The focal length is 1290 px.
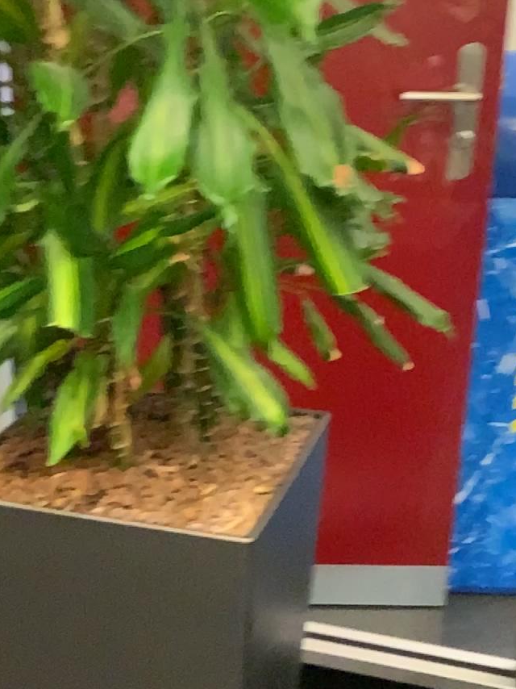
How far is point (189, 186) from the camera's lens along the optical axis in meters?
1.27

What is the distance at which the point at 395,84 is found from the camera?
91.6 inches

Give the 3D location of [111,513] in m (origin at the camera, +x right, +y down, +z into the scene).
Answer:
(-0.17, 0.19, 1.44)

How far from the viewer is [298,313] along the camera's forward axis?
1709 millimetres

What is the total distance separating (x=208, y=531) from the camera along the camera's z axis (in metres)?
1.40

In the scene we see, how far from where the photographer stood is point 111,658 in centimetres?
150

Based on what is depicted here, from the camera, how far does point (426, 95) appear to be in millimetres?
1788

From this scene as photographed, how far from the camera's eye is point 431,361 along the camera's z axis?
8.25ft

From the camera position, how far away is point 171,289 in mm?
1583

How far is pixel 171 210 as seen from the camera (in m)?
1.40

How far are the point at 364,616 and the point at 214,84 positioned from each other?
1678 millimetres

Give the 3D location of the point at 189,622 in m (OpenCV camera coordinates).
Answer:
(-0.08, 0.31, 1.44)

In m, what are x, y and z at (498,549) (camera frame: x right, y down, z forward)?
(0.50, 0.43, 2.72)
